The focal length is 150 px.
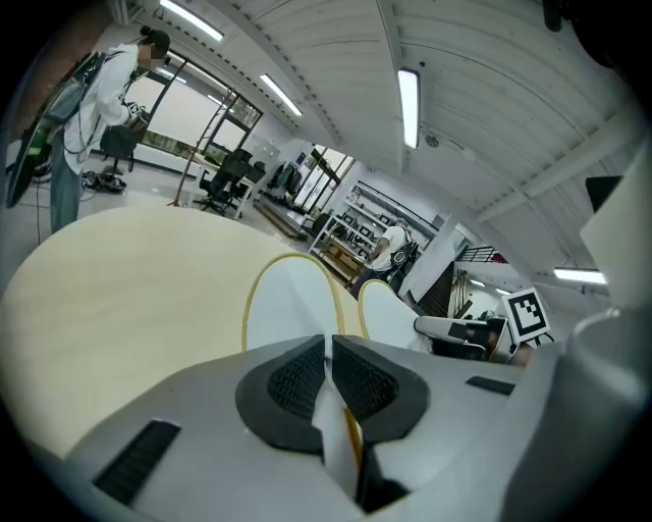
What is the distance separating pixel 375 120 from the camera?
2.14 m

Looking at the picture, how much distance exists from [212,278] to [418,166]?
374.7 cm

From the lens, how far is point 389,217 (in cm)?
294.8

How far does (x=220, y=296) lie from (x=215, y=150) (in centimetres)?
509.9

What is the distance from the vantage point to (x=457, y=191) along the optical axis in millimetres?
2372

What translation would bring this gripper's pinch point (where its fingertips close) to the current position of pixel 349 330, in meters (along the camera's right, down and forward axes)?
(0.061, 0.167, 0.339)

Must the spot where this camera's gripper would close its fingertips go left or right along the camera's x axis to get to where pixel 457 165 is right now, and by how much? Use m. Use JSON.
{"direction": "right", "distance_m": 2.090}

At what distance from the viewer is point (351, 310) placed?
0.60 m

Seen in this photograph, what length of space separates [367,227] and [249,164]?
2.42 metres

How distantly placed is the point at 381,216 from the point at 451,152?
5.625ft

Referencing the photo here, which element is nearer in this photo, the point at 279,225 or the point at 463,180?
the point at 463,180

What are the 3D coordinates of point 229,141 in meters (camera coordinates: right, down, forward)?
(-2.761, -3.349, 3.288)

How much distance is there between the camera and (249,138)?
354.8 cm

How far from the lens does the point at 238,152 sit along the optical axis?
1734 millimetres

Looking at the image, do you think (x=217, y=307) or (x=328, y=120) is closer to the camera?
(x=217, y=307)

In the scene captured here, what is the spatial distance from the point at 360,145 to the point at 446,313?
20.276ft

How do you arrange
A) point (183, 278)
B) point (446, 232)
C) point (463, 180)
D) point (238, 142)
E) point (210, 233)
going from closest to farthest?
point (183, 278), point (210, 233), point (463, 180), point (446, 232), point (238, 142)

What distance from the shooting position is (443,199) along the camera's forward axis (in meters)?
2.75

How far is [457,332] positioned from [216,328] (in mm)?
381

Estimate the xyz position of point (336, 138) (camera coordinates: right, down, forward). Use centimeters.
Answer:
(24.4, -322.5, 347.4)

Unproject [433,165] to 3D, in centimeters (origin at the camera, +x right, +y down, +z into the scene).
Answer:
(197.2, -175.0, 227.9)

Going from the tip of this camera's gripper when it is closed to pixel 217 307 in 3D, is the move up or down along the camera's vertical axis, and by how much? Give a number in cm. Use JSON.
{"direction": "down", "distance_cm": 4.3}

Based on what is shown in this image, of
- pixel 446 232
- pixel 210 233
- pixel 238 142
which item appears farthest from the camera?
pixel 238 142

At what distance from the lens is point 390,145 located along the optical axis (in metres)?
2.59

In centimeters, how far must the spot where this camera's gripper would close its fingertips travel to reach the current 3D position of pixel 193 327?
25.7

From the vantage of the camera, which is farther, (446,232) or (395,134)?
(446,232)

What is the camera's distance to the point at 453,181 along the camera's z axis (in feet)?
7.35
